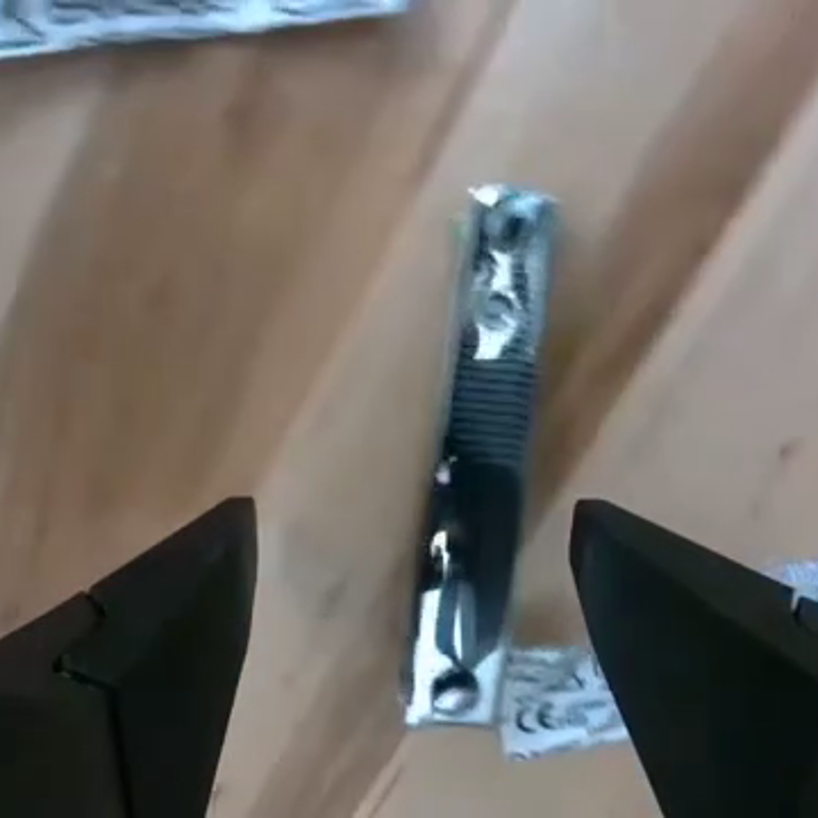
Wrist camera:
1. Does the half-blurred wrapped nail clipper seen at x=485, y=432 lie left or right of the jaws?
right
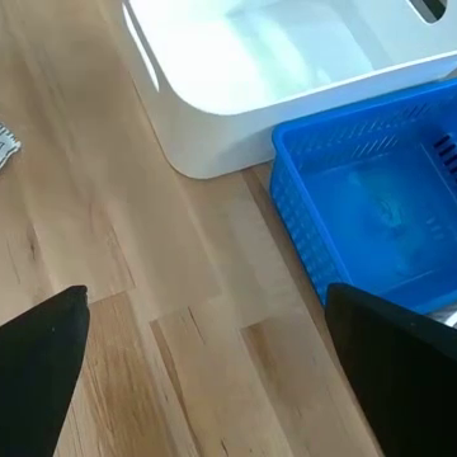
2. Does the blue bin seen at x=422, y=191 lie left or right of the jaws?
right
